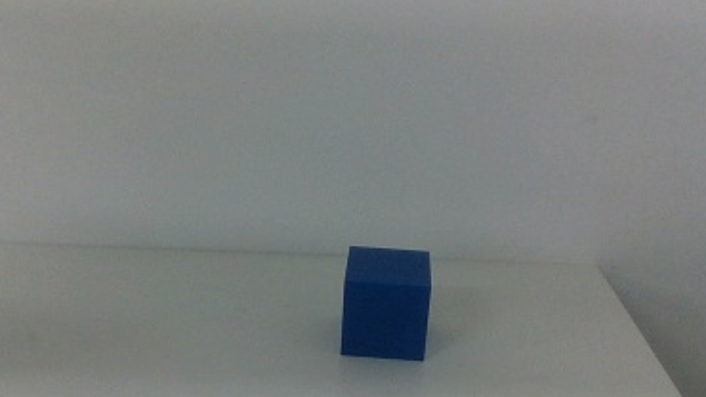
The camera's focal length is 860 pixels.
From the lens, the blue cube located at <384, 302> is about 50 centimeters away.
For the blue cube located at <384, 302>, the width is 5 centimeters.
